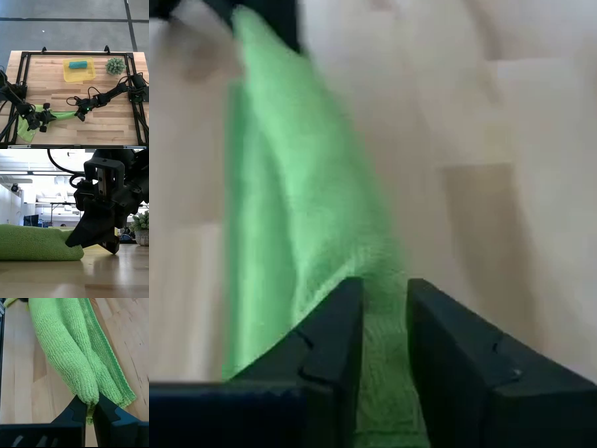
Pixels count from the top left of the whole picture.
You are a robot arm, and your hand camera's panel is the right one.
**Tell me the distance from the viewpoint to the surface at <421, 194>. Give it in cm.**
Roughly 17.8 cm

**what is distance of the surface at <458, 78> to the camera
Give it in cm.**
Roughly 21.8 cm

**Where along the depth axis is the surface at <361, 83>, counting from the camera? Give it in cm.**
Roughly 21.6 cm

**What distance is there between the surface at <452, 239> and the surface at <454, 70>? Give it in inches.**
Roughly 4.0 in

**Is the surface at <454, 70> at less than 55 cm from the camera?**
Yes

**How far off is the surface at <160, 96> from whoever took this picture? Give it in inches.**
Roughly 8.3 in

